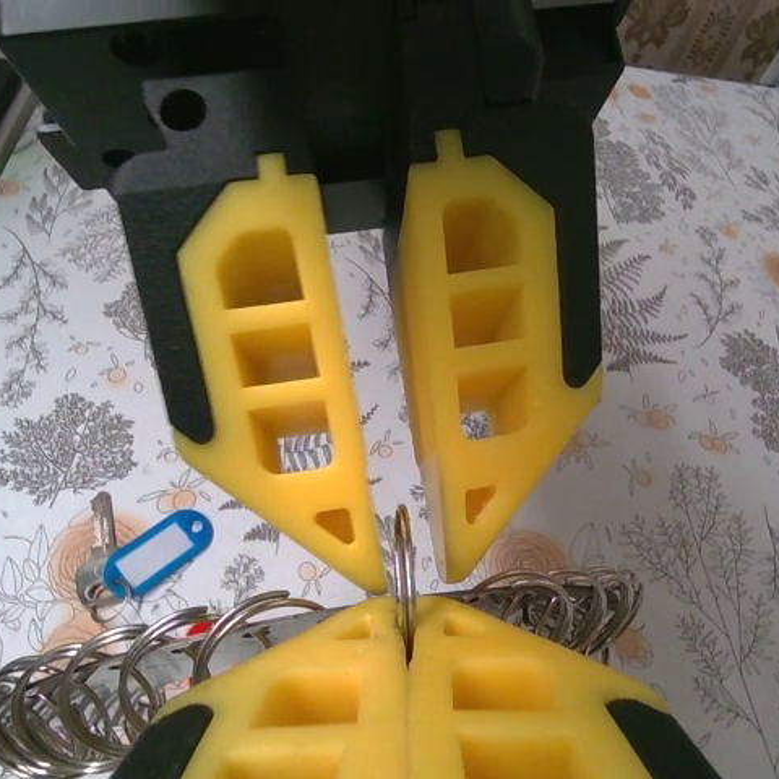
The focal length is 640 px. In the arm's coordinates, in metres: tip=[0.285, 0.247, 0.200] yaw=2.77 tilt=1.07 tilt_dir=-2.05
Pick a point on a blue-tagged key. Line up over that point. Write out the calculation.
Blue-tagged key: pixel (137, 568)
Going straight down, the gripper lands at: (314, 759)
Error right in the picture ≈ -0.081 m
Error up in the picture ≈ 0.070 m
Picture right, in the arm's axes = (cos(yaw), sin(yaw)) = (cos(2.77), sin(2.77)) = (-0.932, 0.363)
Picture up, in the arm's axes = (-sin(yaw), cos(yaw)) = (-0.363, -0.932)
Move = error right × picture right + error up × picture up = -0.081 × (-0.932, 0.363) + 0.070 × (-0.363, -0.932) = (0.050, -0.095) m
Goal = tip + move = (0.285, 0.247) + (0.050, -0.095) = (0.335, 0.152) m
Distance to move = √(0.050² + (-0.095)²) = 0.107 m
Lined up to begin with (within 0.02 m)? 0.107 ≥ 0.02, so no
